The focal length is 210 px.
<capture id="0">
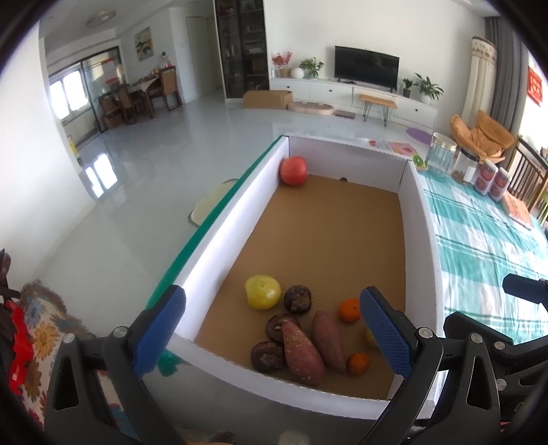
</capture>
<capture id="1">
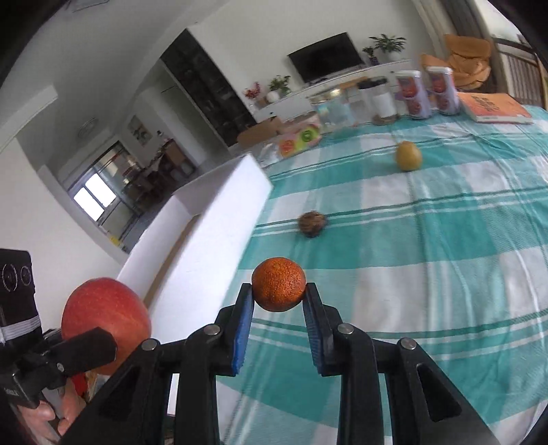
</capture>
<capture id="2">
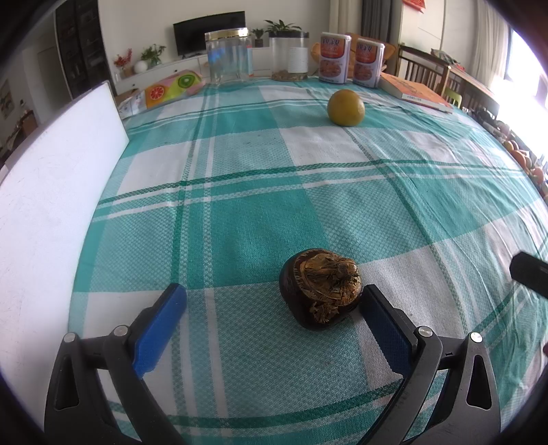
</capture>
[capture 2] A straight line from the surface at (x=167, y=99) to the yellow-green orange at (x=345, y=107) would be 0.31 m long.
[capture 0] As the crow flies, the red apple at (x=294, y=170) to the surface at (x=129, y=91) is 4.26 m.
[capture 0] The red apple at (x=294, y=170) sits 0.44 m from the camera.
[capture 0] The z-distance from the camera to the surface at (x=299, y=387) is 0.14 m.
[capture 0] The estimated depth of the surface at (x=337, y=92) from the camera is 2.27 m.
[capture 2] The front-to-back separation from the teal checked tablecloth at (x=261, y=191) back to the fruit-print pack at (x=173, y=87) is 0.14 m.
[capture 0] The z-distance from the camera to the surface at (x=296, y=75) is 2.37 m.
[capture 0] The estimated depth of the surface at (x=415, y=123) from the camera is 2.06 m.
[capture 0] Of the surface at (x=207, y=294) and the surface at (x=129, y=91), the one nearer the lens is the surface at (x=207, y=294).
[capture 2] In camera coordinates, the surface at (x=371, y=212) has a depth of 0.15 m.
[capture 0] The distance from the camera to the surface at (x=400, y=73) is 1.80 m.
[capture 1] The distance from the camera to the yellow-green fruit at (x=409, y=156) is 0.26 m.
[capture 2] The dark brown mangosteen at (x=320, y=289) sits 0.09 m from the camera.
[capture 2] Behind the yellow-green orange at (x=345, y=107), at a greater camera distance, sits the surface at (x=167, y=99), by 0.10 m.
